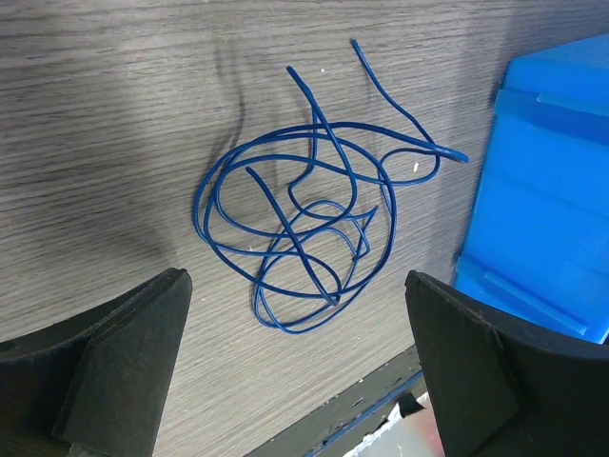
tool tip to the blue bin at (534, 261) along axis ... 6.7 centimetres
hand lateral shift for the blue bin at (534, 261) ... right by 16.5 centimetres
